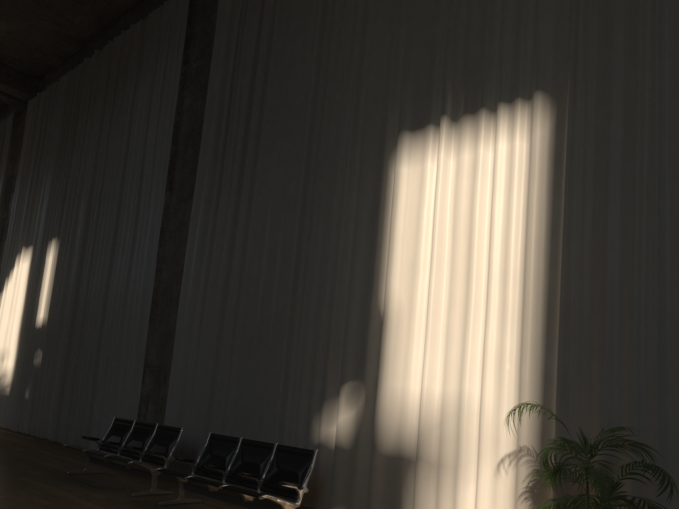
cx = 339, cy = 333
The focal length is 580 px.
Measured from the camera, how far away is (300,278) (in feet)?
24.2

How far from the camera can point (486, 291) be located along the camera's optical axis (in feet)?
18.8

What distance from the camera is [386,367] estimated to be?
6.28m

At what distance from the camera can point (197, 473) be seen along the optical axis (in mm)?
6796

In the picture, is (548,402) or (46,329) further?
(46,329)

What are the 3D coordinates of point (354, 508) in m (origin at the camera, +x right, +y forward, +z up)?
(0.16, 6.30, -1.90)

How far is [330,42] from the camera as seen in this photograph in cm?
778

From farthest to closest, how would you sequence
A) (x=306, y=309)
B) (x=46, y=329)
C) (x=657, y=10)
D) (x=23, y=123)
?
(x=23, y=123)
(x=46, y=329)
(x=306, y=309)
(x=657, y=10)

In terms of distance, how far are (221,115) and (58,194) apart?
612 cm

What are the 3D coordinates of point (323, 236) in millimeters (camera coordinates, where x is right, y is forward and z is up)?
(-196, 7328, 1212)

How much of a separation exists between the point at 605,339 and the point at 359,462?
2852 mm

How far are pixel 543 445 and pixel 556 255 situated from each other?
170 cm

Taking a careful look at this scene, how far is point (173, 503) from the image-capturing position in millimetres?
6644

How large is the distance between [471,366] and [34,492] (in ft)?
16.7

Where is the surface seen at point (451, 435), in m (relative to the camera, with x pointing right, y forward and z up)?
(1.10, 5.68, -0.99)

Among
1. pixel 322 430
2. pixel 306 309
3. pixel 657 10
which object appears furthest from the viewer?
pixel 306 309

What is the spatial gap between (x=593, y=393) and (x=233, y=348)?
16.1ft

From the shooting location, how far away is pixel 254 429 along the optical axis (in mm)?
7640

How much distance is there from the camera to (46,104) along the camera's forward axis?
1471 cm

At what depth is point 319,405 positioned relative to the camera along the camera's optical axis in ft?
22.7

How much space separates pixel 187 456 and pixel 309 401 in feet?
8.53

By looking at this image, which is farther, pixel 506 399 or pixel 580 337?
pixel 506 399

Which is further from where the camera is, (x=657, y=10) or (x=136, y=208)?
(x=136, y=208)
